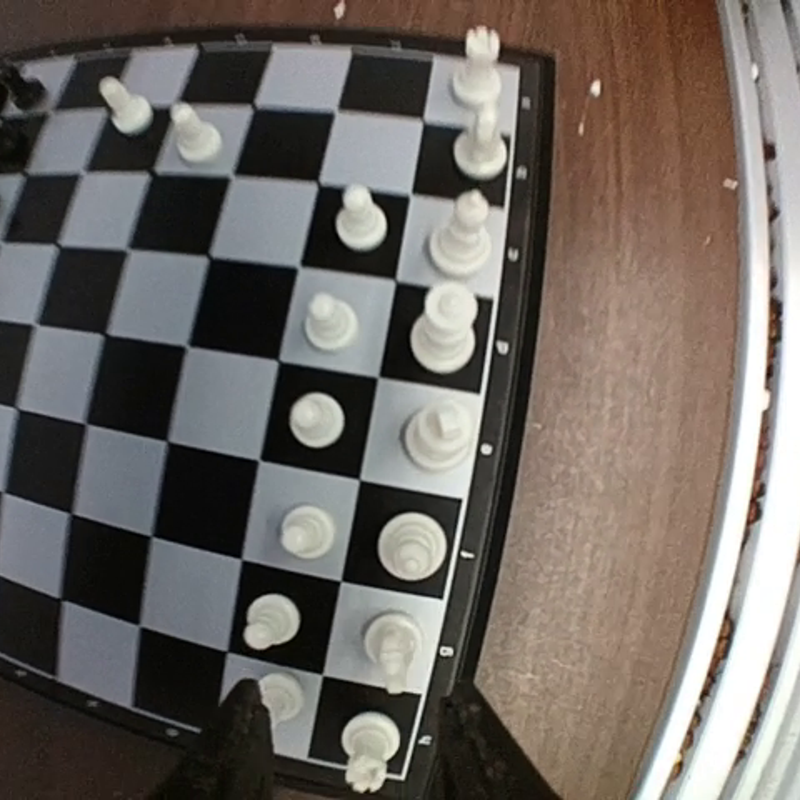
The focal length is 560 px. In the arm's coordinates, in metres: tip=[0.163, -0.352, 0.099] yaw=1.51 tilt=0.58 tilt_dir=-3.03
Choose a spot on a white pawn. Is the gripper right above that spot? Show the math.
White pawn: pixel (130, 112)
Spot straight below the gripper: (380, 625)
Error right in the image ≈ -0.092 m
Error up in the image ≈ 0.180 m
Image right, in the arm's axes = (cos(yaw), sin(yaw)) = (cos(1.51), sin(1.51)) = (0.061, 0.998)
Image up, in the arm's axes = (-sin(yaw), cos(yaw)) = (-0.998, 0.061)
Move = error right * image right + error up * image up = -0.092 * (0.061, 0.998) + 0.180 * (-0.998, 0.061) = (-0.185, -0.081) m
New position = tip + move = (0.163, -0.352) + (-0.185, -0.081) = (-0.022, -0.433) m
Distance to move = sqrt((-0.185)^2 + (-0.081)^2) = 0.202 m
Lined up (within 0.02 m)? 0.202 >= 0.02, so no
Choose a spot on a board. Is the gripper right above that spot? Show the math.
Board: pixel (120, 470)
Spot straight below the gripper: (380, 625)
Error right in the image ≈ -0.086 m
Error up in the image ≈ 0.047 m
Image right, in the arm's axes = (cos(yaw), sin(yaw)) = (cos(1.51), sin(1.51)) = (0.061, 0.998)
Image up, in the arm's axes = (-sin(yaw), cos(yaw)) = (-0.998, 0.061)
Move = error right * image right + error up * image up = -0.086 * (0.061, 0.998) + 0.047 * (-0.998, 0.061) = (-0.052, -0.083) m
New position = tip + move = (0.163, -0.352) + (-0.052, -0.083) = (0.111, -0.435) m
Distance to move = sqrt((-0.052)^2 + (-0.083)^2) = 0.098 m
Lined up (within 0.02 m)? 0.098 >= 0.02, so no
